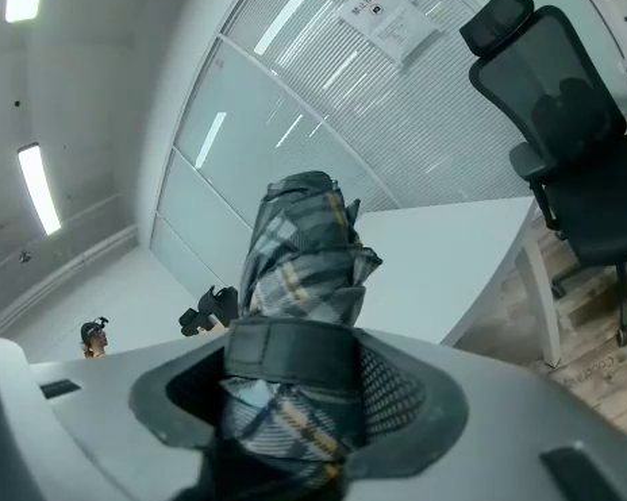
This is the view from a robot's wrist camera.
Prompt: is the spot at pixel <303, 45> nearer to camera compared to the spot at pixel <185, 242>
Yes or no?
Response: yes

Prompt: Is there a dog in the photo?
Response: No, there is no dog in view.

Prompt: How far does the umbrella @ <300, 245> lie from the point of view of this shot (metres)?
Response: Roughly 0.10 m from the viewpoint.

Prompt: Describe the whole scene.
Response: A folded plaid umbrella with a dark strap is in the foreground, close to the camera, in an office-like room seen at a tilt. Behind it are a white table, a black mesh-backed office chair on a wood-look floor, and glass partitions with blinds. Long ceiling lights shine at the upper left, and a person's head with something dark worn on it shows at the lower left.

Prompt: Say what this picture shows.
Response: It shows a close view of a folded plaid umbrella in a tilted office room with a white table, a black chair and glass partitions.

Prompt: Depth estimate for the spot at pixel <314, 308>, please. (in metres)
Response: Looks like 0.09 m.

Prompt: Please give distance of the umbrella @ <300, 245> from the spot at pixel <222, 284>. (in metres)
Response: About 2.54 m.

